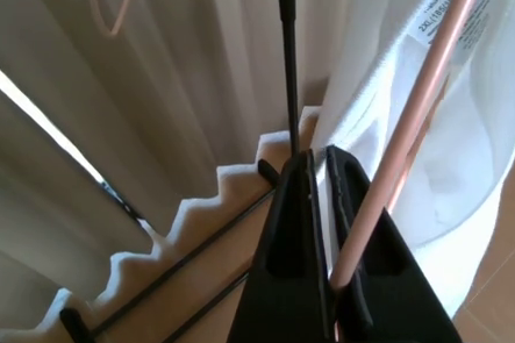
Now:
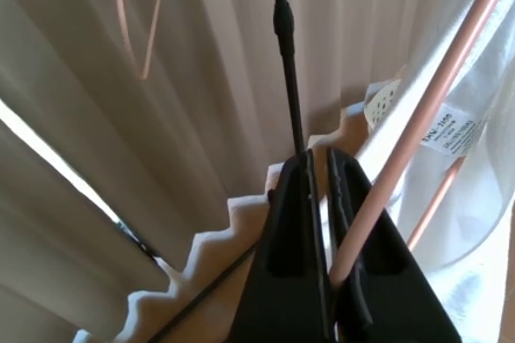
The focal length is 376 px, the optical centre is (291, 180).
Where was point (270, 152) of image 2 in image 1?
[263, 122]
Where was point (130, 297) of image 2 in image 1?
[113, 257]
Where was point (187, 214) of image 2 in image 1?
[174, 180]
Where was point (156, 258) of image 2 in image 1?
[140, 220]
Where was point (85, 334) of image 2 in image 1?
[66, 292]
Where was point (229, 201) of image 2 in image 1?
[218, 169]
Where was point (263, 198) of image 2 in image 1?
[253, 167]
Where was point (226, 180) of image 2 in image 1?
[216, 147]
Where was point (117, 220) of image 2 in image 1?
[102, 180]
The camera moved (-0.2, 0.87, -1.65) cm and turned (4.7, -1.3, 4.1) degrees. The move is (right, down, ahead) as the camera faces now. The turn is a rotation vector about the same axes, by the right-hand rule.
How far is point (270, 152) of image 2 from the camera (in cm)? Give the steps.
Match in image 1: (263, 122)
Lens distortion: small
With the camera's turn undone = (263, 122) rotated by (-4.7, 1.3, -4.1) degrees = (269, 155)
Disparity in y = 155 - 152 = 3 px, too small to triangulate
Depth ≈ 128.7 cm
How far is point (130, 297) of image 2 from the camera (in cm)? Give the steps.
Match in image 1: (113, 257)
Lens distortion: small
With the camera's turn undone = (113, 257) rotated by (-4.7, 1.3, -4.1) degrees = (127, 301)
Disparity in y = 301 - 297 = 4 px, too small to triangulate
Depth ≈ 115.7 cm
